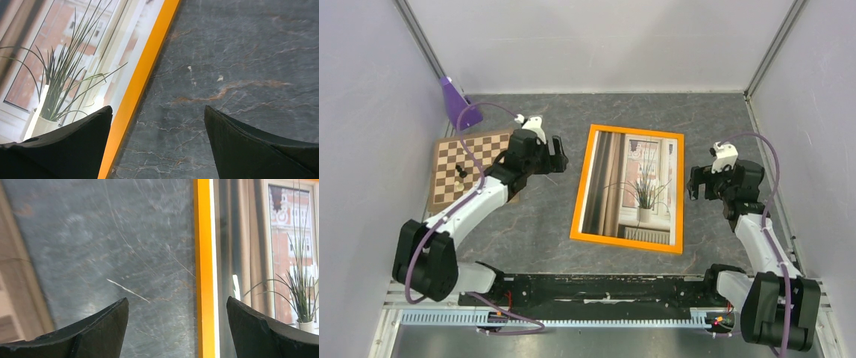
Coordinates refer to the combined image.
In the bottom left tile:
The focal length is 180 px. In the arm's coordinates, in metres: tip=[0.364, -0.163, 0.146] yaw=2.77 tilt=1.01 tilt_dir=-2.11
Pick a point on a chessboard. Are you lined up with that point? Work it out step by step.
Chessboard: pixel (14, 288)
Where the gripper would land if lowered straight down: (155, 301)
Error right in the picture ≈ -0.164 m
Error up in the picture ≈ 0.016 m
Picture right, in the arm's axes = (cos(yaw), sin(yaw)) = (cos(2.77), sin(2.77)) = (-0.932, 0.363)
Picture up, in the arm's axes = (-sin(yaw), cos(yaw)) = (-0.363, -0.932)
Move = error right * picture right + error up * picture up = -0.164 * (-0.932, 0.363) + 0.016 * (-0.363, -0.932) = (0.147, -0.074) m
New position = tip + move = (0.364, -0.163) + (0.147, -0.074) = (0.511, -0.237) m
Distance to move = sqrt(0.147^2 + (-0.074)^2) = 0.165 m
Lined up (within 0.02 m)? 0.165 >= 0.02, so no
